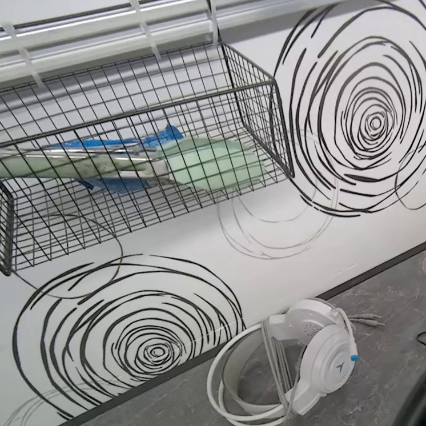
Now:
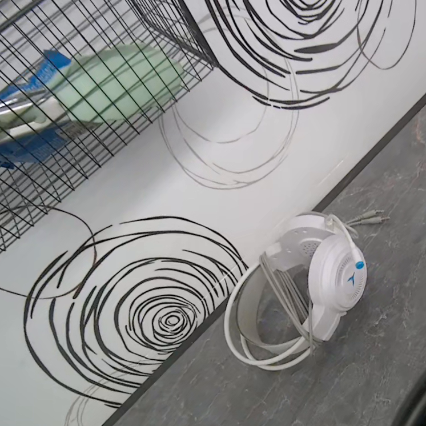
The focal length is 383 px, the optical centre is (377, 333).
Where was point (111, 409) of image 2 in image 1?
[61, 419]
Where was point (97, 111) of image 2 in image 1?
[192, 179]
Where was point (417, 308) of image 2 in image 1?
[390, 410]
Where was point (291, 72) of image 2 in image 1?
[336, 188]
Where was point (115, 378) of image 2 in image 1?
[80, 389]
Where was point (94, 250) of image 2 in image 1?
[117, 269]
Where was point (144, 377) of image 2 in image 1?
[108, 397]
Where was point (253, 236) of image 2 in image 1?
[259, 302]
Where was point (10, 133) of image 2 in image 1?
[120, 174]
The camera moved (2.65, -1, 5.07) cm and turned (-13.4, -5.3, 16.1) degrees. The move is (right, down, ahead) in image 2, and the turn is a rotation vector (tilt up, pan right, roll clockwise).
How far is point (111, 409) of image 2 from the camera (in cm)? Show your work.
Match in image 1: (61, 419)
Lens distortion: small, but non-square pixels can throw off triangulation
Estimated depth ≈ 63.5 cm
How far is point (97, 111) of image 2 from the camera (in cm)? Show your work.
Match in image 1: (192, 179)
Lens distortion: small, but non-square pixels can throw off triangulation
Estimated depth ≈ 28.1 cm
